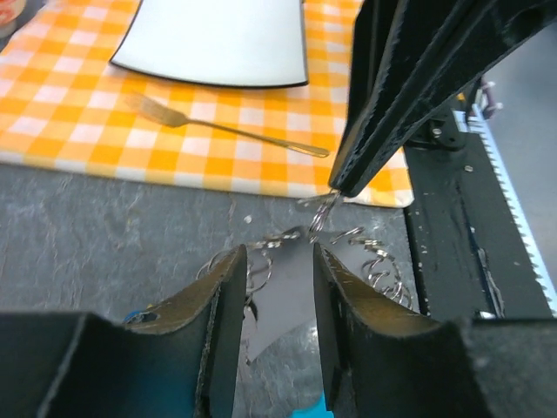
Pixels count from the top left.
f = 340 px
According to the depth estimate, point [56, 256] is 27 cm from the camera.
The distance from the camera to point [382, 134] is 12 cm.
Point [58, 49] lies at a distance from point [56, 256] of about 26 cm.
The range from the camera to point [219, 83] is 37 cm.
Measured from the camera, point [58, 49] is 39 cm away.
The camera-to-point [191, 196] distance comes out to 31 cm.
